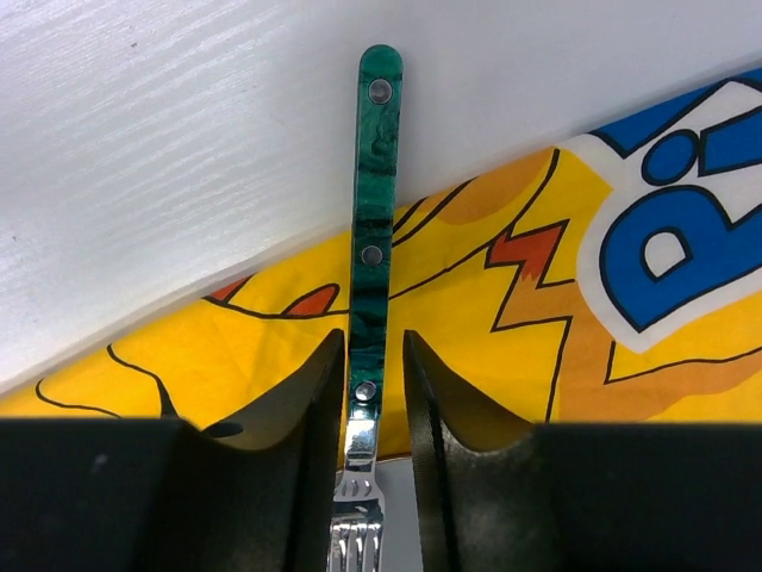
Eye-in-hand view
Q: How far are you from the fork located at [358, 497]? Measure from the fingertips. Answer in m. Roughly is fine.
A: 0.07
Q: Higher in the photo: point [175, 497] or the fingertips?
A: the fingertips
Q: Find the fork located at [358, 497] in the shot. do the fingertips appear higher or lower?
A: higher
